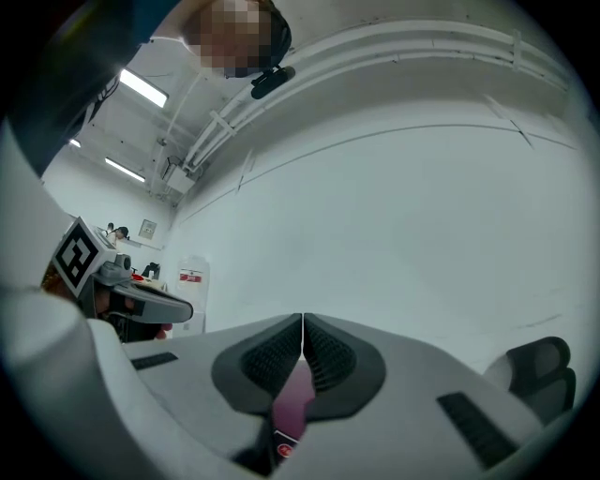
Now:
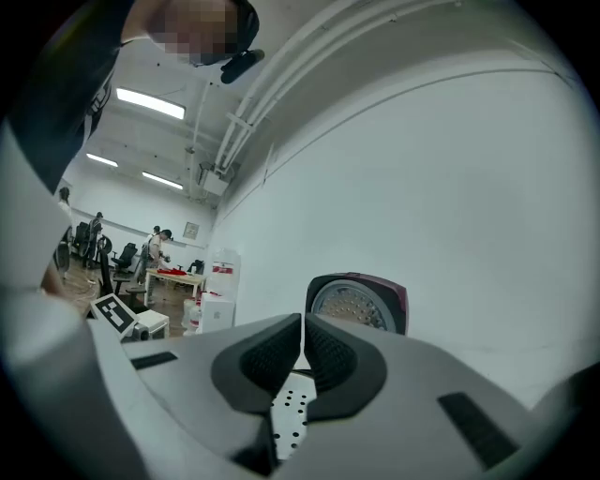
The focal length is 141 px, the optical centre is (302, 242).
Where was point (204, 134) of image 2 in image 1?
[179, 126]
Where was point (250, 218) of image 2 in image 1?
[221, 225]
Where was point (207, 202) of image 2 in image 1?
[168, 199]
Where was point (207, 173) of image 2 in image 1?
[174, 169]
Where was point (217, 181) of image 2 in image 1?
[184, 178]
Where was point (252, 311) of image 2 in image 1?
[227, 322]
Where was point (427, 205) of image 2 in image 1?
[392, 235]
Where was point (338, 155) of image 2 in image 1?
[321, 179]
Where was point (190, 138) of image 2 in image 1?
[164, 128]
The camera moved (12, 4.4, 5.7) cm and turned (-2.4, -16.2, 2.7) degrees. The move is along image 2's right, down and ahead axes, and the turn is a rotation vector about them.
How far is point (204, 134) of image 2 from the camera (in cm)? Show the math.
In image 1: (179, 126)
Lens distortion: too large to triangulate
Estimated depth ~ 206.4 cm
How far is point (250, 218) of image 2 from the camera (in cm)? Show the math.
In image 1: (221, 225)
Lens distortion: too large to triangulate
Estimated depth ~ 145.7 cm
